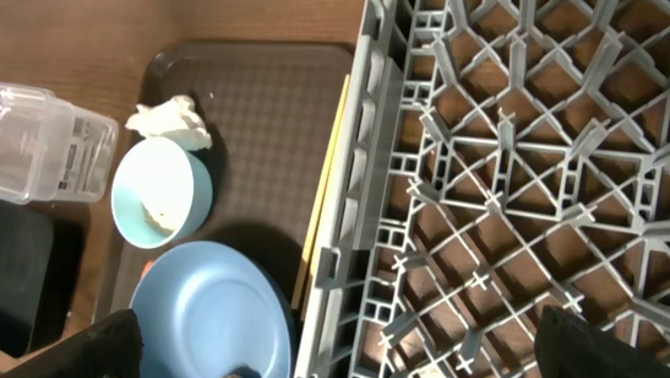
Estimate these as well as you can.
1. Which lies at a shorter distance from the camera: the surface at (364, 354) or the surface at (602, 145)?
surface at (602, 145)
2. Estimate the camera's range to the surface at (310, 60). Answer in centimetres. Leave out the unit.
42.3
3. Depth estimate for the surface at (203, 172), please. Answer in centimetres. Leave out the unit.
44.0
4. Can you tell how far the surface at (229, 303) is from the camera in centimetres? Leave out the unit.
42.2
